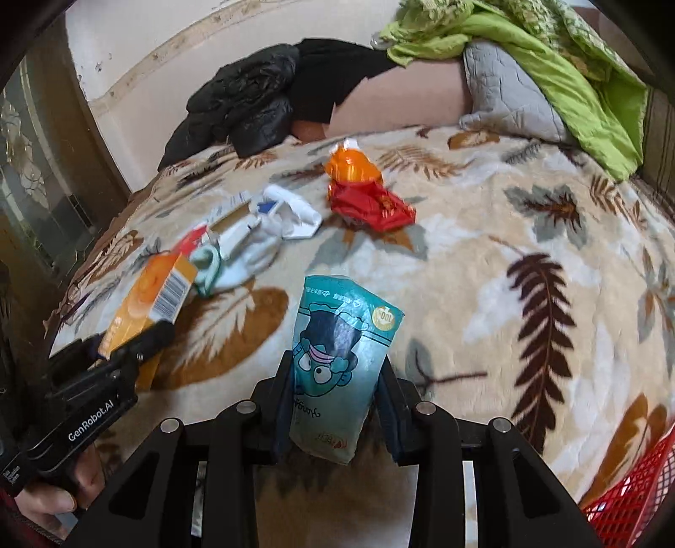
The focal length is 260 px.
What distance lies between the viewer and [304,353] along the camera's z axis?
0.343ft

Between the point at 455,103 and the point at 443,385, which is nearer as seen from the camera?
the point at 443,385

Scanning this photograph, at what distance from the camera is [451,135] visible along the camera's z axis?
41.7 cm

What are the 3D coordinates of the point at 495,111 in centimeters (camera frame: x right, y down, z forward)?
(33.4, -37.1, 35.8)

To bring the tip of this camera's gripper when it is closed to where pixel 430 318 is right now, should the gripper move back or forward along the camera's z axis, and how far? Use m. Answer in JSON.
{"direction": "forward", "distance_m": 0.036}

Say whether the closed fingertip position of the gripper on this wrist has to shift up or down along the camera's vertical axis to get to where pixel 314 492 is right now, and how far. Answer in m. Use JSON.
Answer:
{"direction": "down", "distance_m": 0.075}

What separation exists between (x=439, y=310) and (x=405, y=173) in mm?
233

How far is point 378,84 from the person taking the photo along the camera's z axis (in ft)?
1.572

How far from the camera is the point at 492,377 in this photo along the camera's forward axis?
12.7cm

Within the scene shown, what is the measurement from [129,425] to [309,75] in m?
0.764

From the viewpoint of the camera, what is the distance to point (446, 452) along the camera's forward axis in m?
0.054

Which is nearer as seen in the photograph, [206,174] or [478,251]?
[478,251]

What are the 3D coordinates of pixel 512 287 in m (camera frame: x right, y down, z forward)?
(0.137, -0.003, 0.164)

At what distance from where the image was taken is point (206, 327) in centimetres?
20.5

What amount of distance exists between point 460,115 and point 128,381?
762mm

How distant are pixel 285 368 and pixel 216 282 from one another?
15.3 cm

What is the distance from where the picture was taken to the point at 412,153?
369 mm

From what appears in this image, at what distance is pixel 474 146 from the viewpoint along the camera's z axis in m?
0.359

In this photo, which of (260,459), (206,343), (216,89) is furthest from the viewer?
(216,89)

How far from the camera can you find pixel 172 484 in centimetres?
4.1

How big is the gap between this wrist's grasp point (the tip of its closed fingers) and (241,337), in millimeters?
94

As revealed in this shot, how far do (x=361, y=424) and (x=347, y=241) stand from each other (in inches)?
7.08

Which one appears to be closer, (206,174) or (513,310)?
(513,310)

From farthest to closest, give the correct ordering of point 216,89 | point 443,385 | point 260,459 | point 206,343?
point 216,89, point 206,343, point 443,385, point 260,459

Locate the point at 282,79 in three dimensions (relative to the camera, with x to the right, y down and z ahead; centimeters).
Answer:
(-12.5, -52.0, 47.0)

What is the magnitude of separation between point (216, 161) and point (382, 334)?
645 mm

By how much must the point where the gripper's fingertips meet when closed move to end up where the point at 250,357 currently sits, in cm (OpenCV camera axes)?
(-6.0, 1.1, 4.6)
